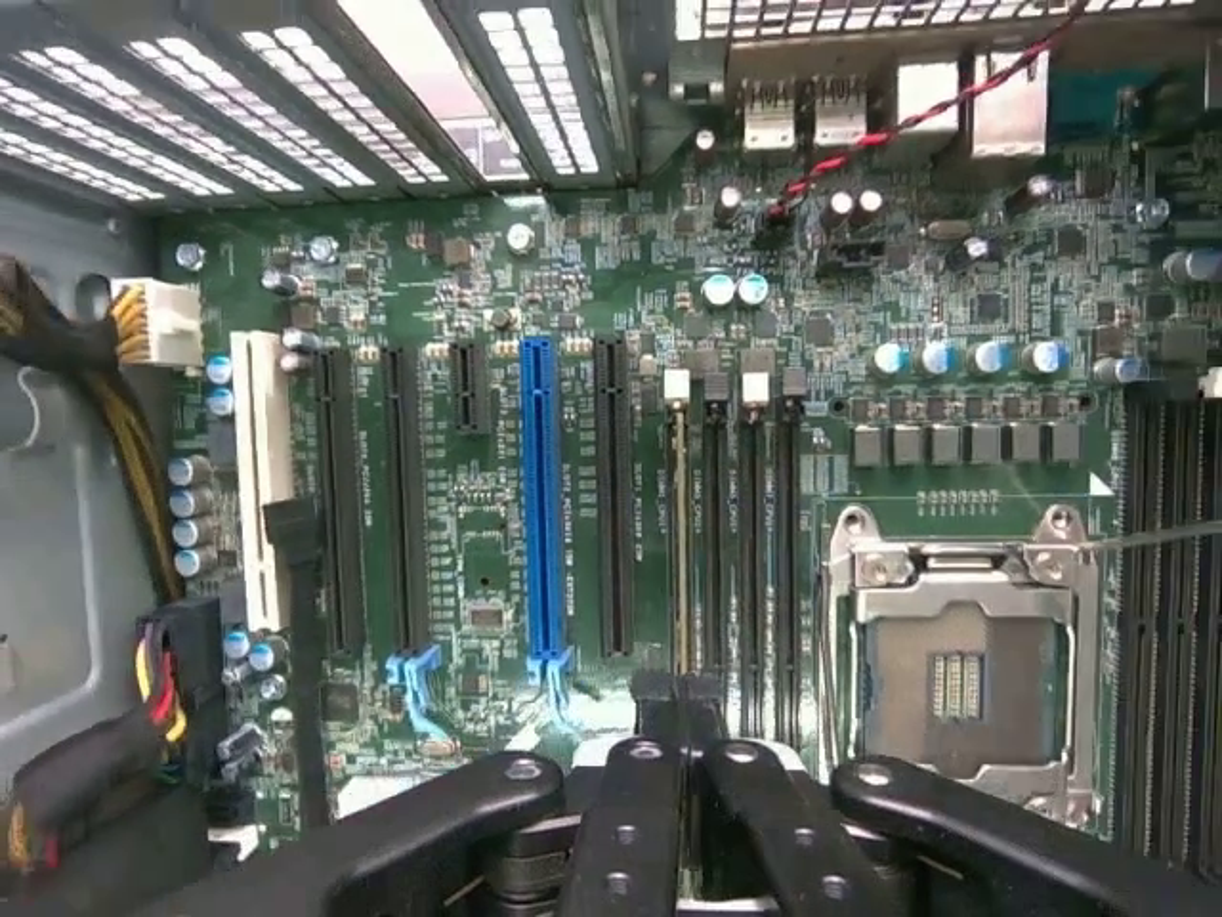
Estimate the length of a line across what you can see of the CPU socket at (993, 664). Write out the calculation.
Real span ≈ 7.3 cm
Endpoints: (833, 664), (1096, 664)
Apparent span = 1096 - 833 = 263 px
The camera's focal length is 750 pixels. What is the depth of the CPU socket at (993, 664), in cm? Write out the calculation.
Depth = focal length × real span / apparent span = 750 × 7.3 / 263 = 20.8 cm
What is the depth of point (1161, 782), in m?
0.209
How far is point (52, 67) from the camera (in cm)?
13.3
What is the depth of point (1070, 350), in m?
0.205
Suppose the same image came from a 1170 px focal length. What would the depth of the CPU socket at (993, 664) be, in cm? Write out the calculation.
Depth = focal length × real span / apparent span = 1170 × 7.3 / 263 = 32.5 cm
